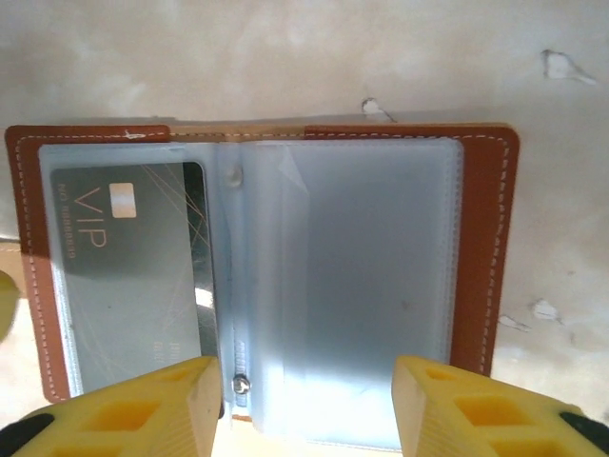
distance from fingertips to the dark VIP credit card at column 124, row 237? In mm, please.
It's 73mm.
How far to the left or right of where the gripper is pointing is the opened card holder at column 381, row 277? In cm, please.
Roughly 2.2cm to the right for the opened card holder at column 381, row 277.
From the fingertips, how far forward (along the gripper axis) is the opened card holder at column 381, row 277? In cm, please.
Around 2.3cm to go.
